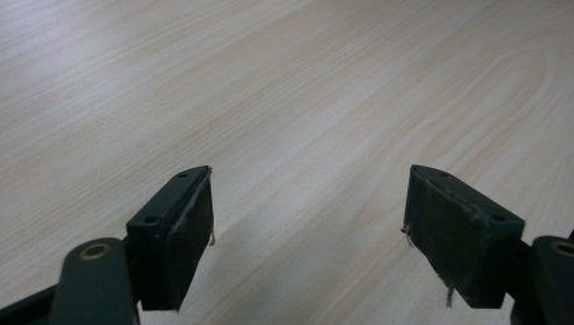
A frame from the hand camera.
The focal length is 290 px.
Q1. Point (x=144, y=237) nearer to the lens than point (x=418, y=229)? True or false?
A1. True

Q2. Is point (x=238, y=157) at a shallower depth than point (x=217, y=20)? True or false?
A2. True

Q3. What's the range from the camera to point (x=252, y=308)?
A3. 10.7 cm

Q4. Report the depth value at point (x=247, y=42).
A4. 17.7 cm

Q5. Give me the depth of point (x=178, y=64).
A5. 16.5 cm

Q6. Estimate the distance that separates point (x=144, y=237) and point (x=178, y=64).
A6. 12.8 cm

